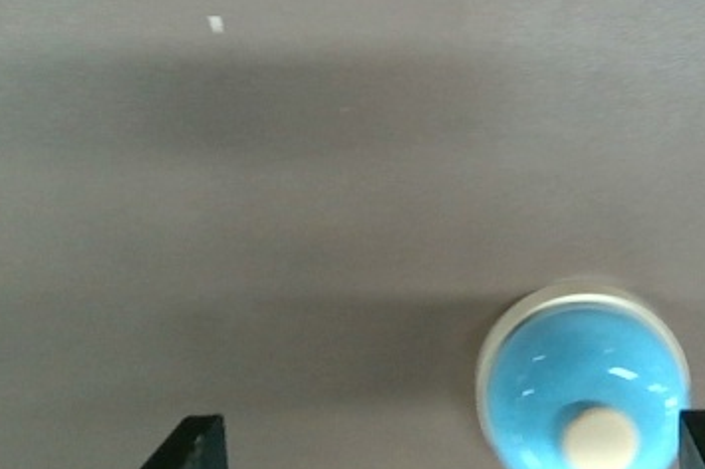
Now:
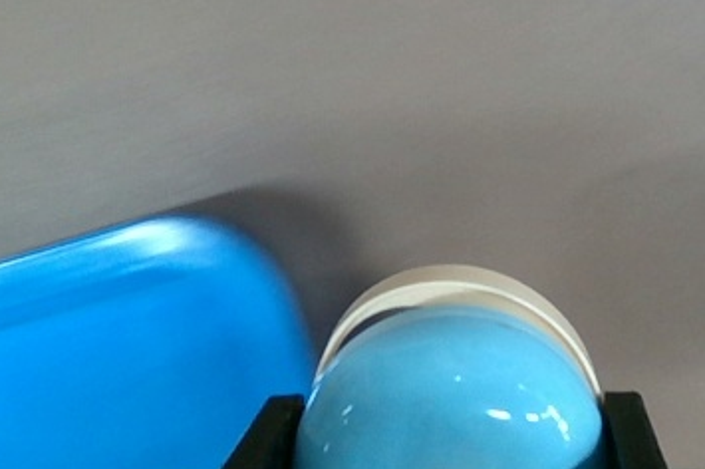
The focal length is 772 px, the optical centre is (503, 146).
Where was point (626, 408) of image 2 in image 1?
on the gripper
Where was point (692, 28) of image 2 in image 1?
[55, 223]
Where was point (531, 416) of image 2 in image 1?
moved
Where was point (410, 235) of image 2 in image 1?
out of view
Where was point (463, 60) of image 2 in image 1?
out of view
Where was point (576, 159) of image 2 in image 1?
out of view
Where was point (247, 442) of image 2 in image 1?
on the gripper
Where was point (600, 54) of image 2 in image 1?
out of view
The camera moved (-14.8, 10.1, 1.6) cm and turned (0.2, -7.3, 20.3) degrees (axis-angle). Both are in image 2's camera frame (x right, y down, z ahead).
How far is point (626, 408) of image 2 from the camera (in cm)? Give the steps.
Match in image 1: it moves with the camera, so can't triangulate
Estimated depth ≈ 14.6 cm
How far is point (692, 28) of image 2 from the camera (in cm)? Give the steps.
Match in image 1: (55, 223)
Lens distortion: small
Corrected for the turn = (55, 223) rotated by (-0.2, 7.3, -20.3) degrees = (226, 346)
Parallax in x = 226 − 692 = -466 px
Pixels from centre = 226 − 503 = -277 px
Depth = (focal length × move right − pixels from centre × move ahead) ÷ parallax = (772 × (-14.8) − (-277) × 1.6) ÷ (-466) = (-11425.6 − (-443.2)) ÷ (-466) = -10982.4 ÷ (-466) = 23.6 cm
